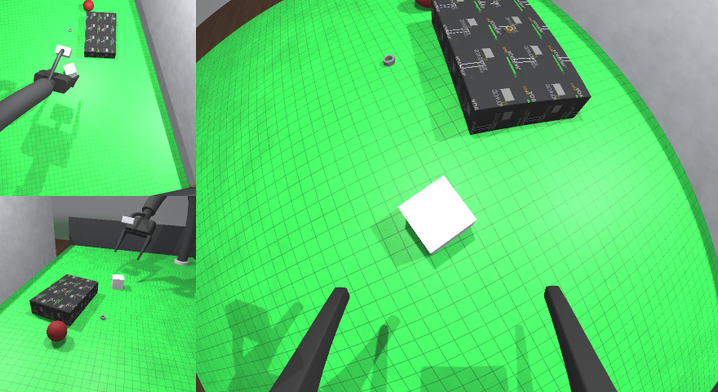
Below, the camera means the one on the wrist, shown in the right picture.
How far is the spot at (569, 241) from me, looking through this camera?
(1) 7.1 inches (2) 10.3 inches
Answer:
(2)
What's the length of the vector from the nut at (508, 30) to the cube at (437, 215)?
(1) 15.2 inches (2) 9.9 inches
Answer:
(2)
what is distance between the spot at (697, 93) and the spot at (569, 241)
(1) 16.9 inches (2) 36.8 inches (3) 174.2 inches (4) 80.1 inches
Answer:
(1)
Is the cube at (437, 215) in front of the spot at (580, 186), as seen from the camera?
(1) No (2) Yes
Answer:
(2)
Distance, the box at (505, 65) to the spot at (532, 241)?
(1) 17.3 inches (2) 37.1 inches (3) 3.7 inches (4) 8.0 inches
Answer:
(4)
Camera-to-spot at (636, 2) range?
(1) 7.7 inches (2) 18.8 inches (3) 29.4 inches (4) 12.0 inches
Answer:
(4)
